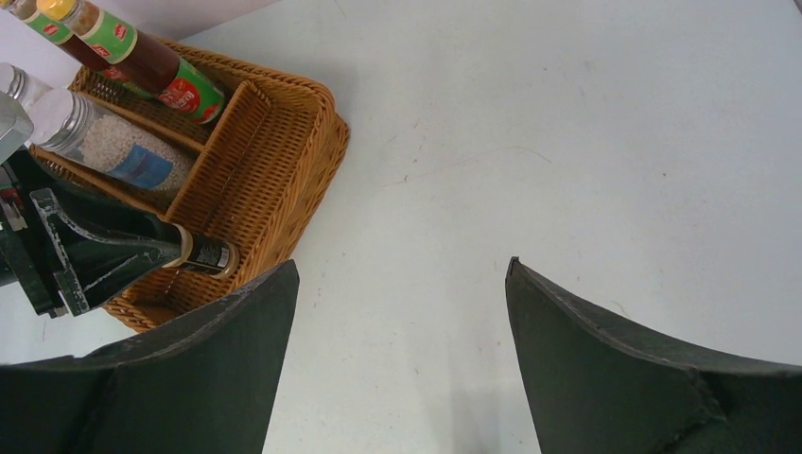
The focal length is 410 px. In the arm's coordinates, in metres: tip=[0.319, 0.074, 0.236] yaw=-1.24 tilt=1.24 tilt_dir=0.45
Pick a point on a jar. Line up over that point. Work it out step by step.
Jar: at (81, 131)
Going straight down, the gripper lands at: (482, 326)
Error right in the picture ≈ -0.328 m
Error up in the picture ≈ 0.166 m
Picture right, in the arm's axes = (cos(yaw), sin(yaw)) = (cos(-1.24), sin(-1.24)) = (0.325, -0.946)
Picture up, in the arm's axes = (-sin(yaw), cos(yaw)) = (0.946, 0.325)
Move = error right * picture right + error up * picture up = -0.328 * (0.325, -0.946) + 0.166 * (0.946, 0.325) = (0.050, 0.364) m
Goal = tip + move = (0.319, 0.074) + (0.050, 0.364) = (0.369, 0.438) m
Length of the move = sqrt(0.050^2 + 0.364^2) = 0.367 m
Lined up already (within 0.02 m)? 0.367 >= 0.02, so no
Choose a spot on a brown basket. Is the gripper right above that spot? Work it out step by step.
Brown basket: at (271, 151)
Going straight down, the gripper lands at: (482, 326)
Error right in the picture ≈ -0.227 m
Error up in the picture ≈ 0.200 m
Picture right, in the arm's axes = (cos(yaw), sin(yaw)) = (cos(-1.24), sin(-1.24)) = (0.325, -0.946)
Picture up, in the arm's axes = (-sin(yaw), cos(yaw)) = (0.946, 0.325)
Move = error right * picture right + error up * picture up = -0.227 * (0.325, -0.946) + 0.200 * (0.946, 0.325) = (0.115, 0.280) m
Goal = tip + move = (0.319, 0.074) + (0.115, 0.280) = (0.434, 0.354) m
Length of the move = sqrt(0.115^2 + 0.280^2) = 0.303 m
Lined up (within 0.02 m)? 0.303 >= 0.02, so no
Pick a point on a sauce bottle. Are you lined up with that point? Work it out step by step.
Sauce bottle: at (148, 61)
Going straight down, the gripper lands at: (482, 326)
Error right in the picture ≈ -0.298 m
Error up in the picture ≈ 0.253 m
Picture right, in the arm's axes = (cos(yaw), sin(yaw)) = (cos(-1.24), sin(-1.24)) = (0.325, -0.946)
Picture up, in the arm's axes = (-sin(yaw), cos(yaw)) = (0.946, 0.325)
Move = error right * picture right + error up * picture up = -0.298 * (0.325, -0.946) + 0.253 * (0.946, 0.325) = (0.142, 0.364) m
Goal = tip + move = (0.319, 0.074) + (0.142, 0.364) = (0.461, 0.438) m
Length of the move = sqrt(0.142^2 + 0.364^2) = 0.391 m
Lined up (within 0.02 m)? 0.391 >= 0.02, so no
